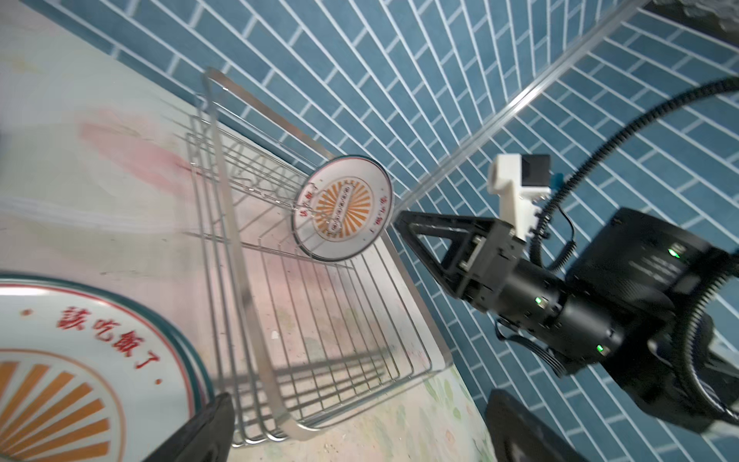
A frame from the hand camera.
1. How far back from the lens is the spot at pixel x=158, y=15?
37.6 cm
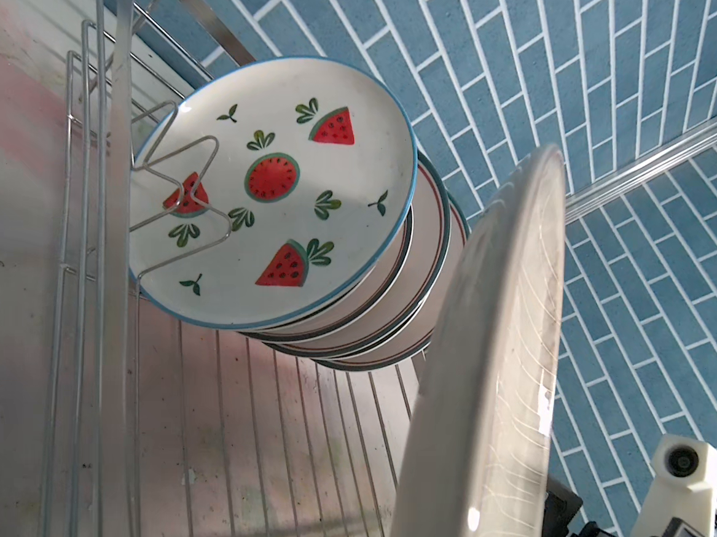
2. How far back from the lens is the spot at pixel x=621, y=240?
75.2 cm
